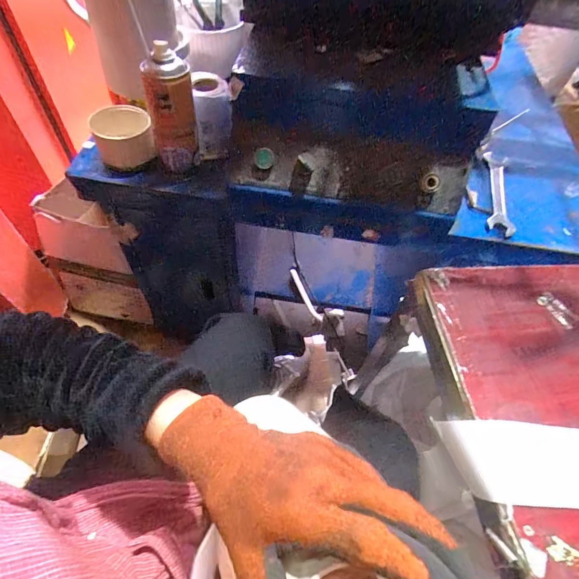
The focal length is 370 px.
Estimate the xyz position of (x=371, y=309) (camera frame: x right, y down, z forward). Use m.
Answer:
(0.241, 0.057, 1.075)

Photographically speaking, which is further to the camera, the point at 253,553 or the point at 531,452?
the point at 531,452

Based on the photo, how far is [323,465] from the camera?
203 millimetres

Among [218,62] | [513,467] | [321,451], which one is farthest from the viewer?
[218,62]

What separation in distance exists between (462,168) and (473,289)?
0.174m

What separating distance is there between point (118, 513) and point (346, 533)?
0.308 metres

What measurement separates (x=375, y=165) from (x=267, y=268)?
61.0 centimetres

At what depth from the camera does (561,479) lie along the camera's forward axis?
352mm

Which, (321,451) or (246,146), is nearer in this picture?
(321,451)

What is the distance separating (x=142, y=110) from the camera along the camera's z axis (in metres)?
0.571

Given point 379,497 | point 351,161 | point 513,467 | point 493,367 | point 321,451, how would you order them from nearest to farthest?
point 379,497
point 321,451
point 513,467
point 493,367
point 351,161

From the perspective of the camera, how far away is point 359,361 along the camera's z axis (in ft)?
3.724

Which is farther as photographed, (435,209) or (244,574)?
(435,209)

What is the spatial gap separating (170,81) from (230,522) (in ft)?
1.616

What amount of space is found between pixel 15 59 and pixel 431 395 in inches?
49.34

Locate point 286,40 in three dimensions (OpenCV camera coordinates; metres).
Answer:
(-0.004, -0.312, 0.458)

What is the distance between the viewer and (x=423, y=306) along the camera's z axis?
0.485 metres

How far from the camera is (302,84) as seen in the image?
506 millimetres

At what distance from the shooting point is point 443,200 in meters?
0.529

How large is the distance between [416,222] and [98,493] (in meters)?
0.524

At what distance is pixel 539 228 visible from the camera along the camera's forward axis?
58.1 cm

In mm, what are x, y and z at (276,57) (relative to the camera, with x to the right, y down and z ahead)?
(-17, -301, 474)

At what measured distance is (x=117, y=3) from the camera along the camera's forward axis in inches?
25.91
